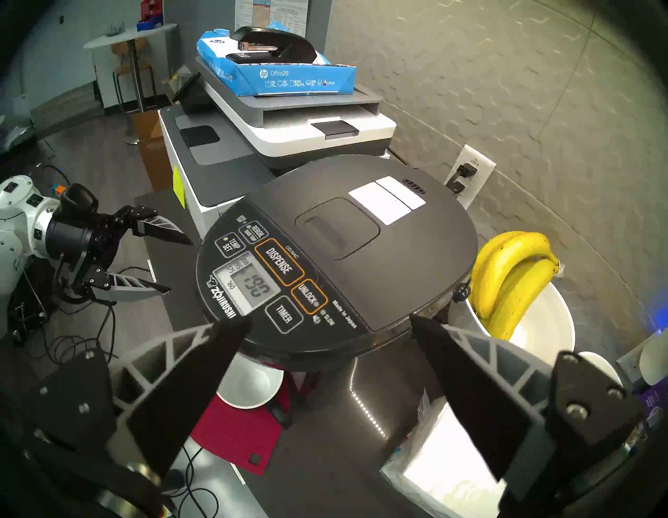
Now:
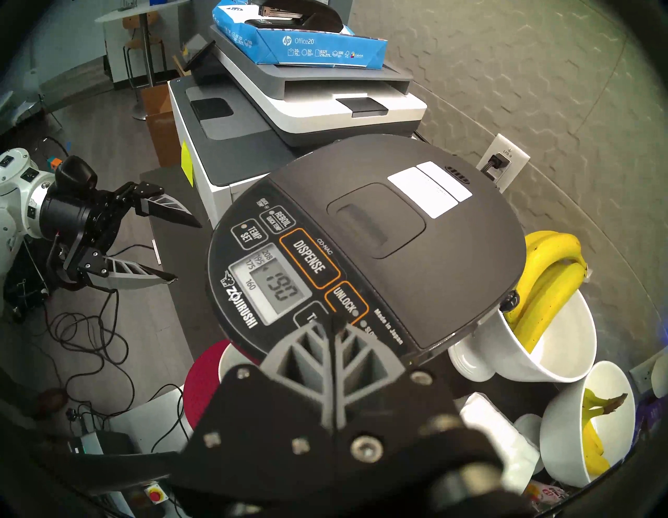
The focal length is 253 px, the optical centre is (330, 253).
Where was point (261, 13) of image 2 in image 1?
[240, 47]
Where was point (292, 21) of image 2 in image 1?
[269, 53]
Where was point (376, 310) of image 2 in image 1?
[334, 301]
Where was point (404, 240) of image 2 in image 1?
[360, 244]
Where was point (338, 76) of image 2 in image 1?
[312, 104]
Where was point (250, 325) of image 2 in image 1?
[230, 316]
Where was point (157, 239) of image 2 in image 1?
[152, 259]
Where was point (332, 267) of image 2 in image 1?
[297, 268]
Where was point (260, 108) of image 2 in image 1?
[242, 134]
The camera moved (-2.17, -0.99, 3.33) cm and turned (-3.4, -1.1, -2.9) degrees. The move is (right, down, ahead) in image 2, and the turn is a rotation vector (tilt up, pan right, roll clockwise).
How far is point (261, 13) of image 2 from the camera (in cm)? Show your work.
In image 1: (240, 47)
Lens distortion: too large to triangulate
Depth ≈ 31.8 cm
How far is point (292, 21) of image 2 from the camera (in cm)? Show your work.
In image 1: (269, 53)
Lens distortion: too large to triangulate
Depth ≈ 36.3 cm
